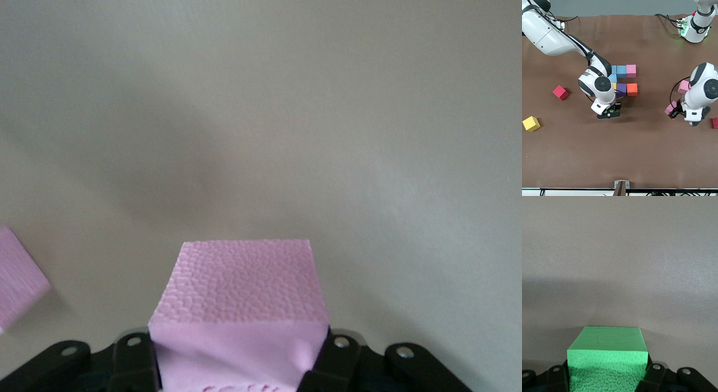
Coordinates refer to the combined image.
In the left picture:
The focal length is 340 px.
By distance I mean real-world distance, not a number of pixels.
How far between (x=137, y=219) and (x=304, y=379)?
222mm

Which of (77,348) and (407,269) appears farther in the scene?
(407,269)

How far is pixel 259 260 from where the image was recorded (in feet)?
0.476

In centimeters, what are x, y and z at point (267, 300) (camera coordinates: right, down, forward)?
(0.2, 3.7, 12.0)

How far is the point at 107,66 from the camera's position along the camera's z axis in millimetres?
247

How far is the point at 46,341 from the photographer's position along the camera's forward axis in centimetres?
30.9

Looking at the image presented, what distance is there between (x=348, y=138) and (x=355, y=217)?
6.6cm

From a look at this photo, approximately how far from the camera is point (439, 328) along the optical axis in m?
0.312

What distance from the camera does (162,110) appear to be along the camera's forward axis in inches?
10.06

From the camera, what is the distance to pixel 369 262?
0.292 meters

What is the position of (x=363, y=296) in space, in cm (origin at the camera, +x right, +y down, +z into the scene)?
(9.1, 9.0, 30.1)

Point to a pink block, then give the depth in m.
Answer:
[237, 319], 0.111 m

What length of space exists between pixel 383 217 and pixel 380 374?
192mm

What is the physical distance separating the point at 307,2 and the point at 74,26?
0.165 m

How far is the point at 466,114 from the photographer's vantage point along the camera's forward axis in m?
0.260

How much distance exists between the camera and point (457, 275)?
0.297 m

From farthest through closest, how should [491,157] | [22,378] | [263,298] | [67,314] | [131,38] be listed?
1. [67,314]
2. [491,157]
3. [131,38]
4. [263,298]
5. [22,378]

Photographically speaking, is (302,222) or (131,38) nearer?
(131,38)
